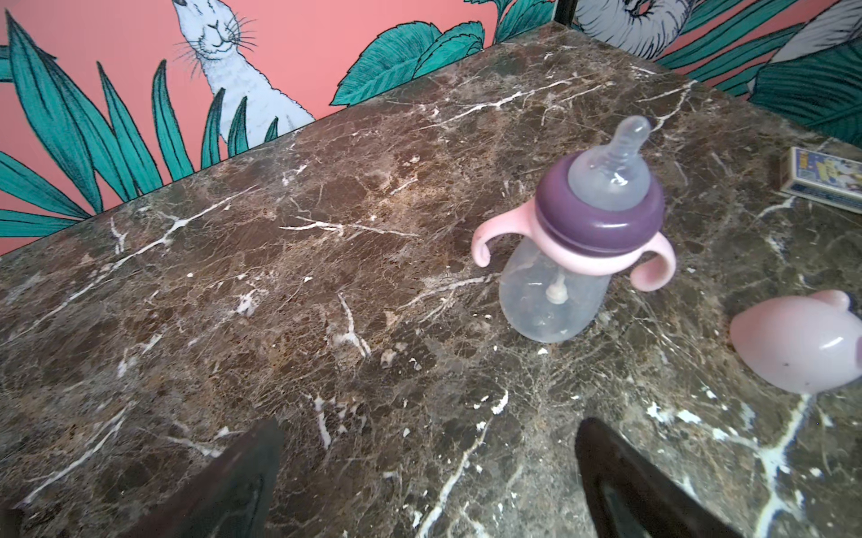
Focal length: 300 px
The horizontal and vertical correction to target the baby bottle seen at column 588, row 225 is 8.6 cm to the right and 3.3 cm up.
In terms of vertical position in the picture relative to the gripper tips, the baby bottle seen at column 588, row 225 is further up.
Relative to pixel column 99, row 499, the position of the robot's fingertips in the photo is higher.
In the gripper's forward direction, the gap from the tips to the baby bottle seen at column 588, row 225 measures 8.6 cm.
